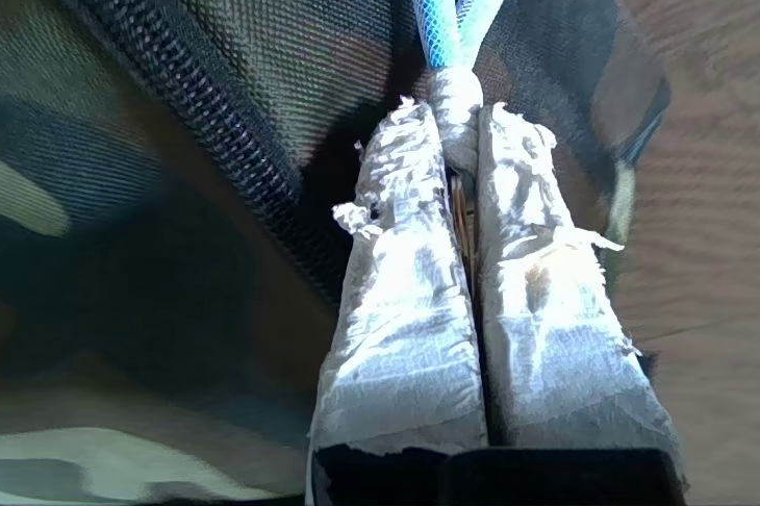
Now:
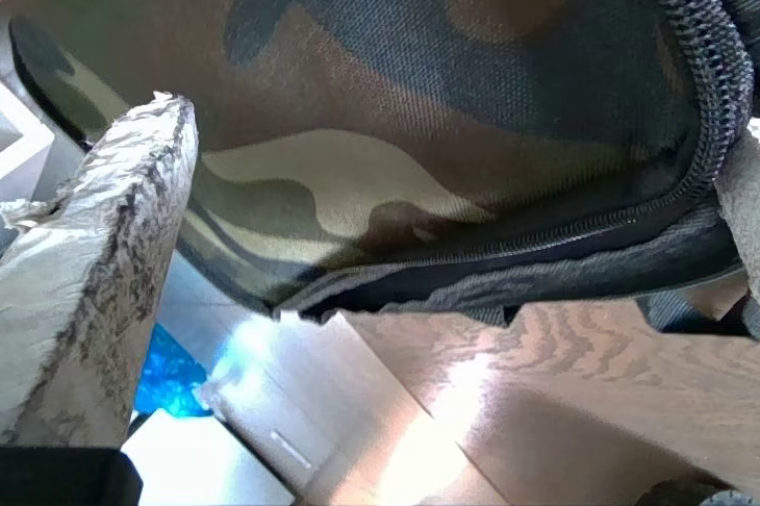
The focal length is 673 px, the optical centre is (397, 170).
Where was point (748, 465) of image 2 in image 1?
out of view
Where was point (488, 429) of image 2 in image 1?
out of view
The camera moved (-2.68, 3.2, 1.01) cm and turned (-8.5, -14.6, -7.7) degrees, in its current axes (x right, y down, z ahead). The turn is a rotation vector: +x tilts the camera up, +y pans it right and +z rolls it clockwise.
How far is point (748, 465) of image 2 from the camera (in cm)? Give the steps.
In image 1: out of view, so can't triangulate
Estimated depth ≈ 47.2 cm
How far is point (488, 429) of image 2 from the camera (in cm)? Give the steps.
In image 1: out of view, so can't triangulate
Estimated depth ≈ 75.4 cm
